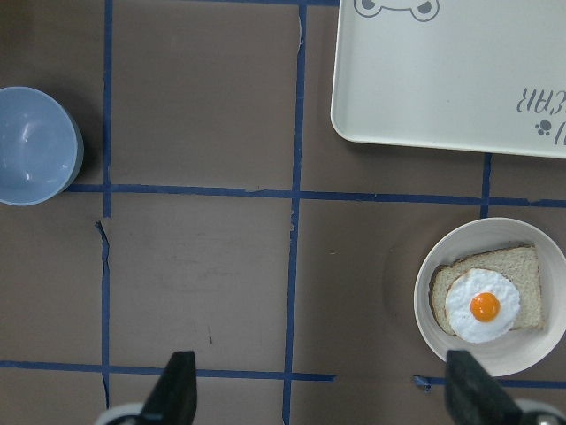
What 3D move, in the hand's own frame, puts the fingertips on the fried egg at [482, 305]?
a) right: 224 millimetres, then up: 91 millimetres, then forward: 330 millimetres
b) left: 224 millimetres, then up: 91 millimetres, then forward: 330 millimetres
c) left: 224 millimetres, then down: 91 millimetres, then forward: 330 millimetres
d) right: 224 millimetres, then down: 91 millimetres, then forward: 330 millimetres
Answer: d
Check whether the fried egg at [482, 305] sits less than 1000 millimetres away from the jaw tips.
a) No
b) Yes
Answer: b
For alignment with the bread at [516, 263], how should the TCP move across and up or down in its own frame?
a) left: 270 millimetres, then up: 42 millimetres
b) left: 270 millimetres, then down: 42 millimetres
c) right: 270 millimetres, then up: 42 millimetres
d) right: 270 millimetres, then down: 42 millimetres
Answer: d
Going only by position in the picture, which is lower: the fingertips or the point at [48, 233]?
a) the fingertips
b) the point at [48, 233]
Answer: a
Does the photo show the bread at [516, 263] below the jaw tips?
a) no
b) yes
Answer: a
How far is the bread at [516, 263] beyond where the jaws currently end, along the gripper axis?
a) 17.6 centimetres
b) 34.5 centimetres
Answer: b
